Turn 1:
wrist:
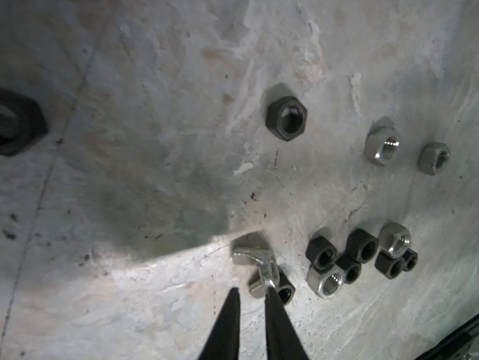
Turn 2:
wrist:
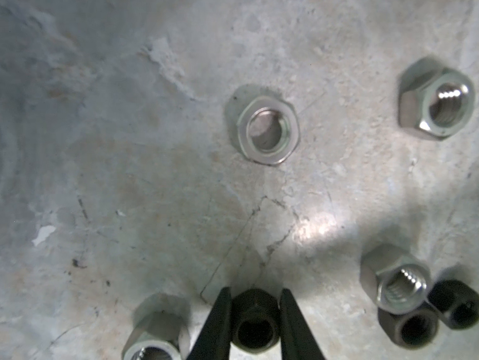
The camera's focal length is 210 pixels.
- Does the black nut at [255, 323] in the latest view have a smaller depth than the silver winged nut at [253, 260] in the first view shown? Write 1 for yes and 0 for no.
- 1
